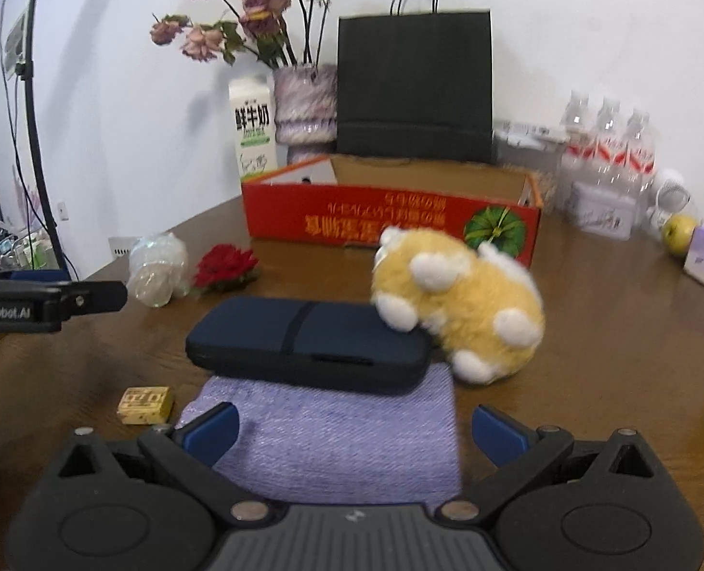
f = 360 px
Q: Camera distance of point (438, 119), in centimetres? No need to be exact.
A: 50 cm.
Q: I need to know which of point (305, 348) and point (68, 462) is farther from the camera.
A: Point (305, 348).
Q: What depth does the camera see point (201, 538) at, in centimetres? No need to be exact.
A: 4 cm.
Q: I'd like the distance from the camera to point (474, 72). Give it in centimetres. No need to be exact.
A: 44 cm.
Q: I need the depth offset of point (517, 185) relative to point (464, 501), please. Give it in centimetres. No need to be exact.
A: 42 cm.
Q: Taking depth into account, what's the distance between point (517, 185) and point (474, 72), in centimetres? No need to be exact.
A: 18 cm.
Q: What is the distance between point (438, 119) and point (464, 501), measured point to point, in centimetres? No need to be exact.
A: 55 cm.
